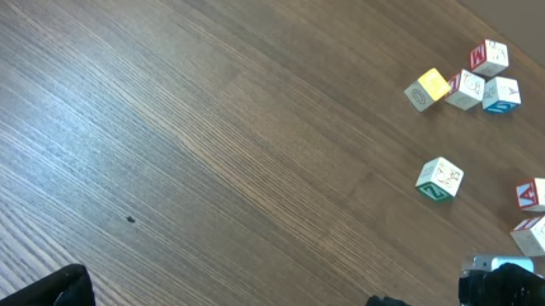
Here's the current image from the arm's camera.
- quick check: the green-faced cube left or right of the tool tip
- Right
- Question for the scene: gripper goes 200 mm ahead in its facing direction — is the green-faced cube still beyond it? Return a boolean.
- True
